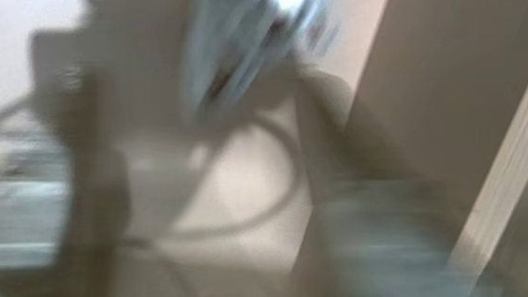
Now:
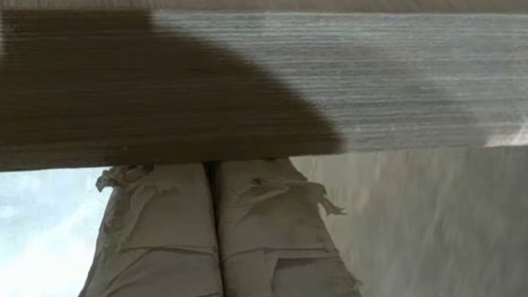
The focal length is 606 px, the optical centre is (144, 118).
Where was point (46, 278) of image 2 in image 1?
out of view
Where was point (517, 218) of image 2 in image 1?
out of view
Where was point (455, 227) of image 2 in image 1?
out of view
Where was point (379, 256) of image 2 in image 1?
out of view
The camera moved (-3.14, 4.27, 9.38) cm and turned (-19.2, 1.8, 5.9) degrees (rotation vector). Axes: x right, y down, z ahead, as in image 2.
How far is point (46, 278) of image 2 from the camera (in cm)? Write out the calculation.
Match in image 1: out of view, so can't triangulate
Depth by eye ≈ 96.7 cm
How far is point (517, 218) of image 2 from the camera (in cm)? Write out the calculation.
Match in image 1: out of view, so can't triangulate
Depth by eye ≈ 38.7 cm
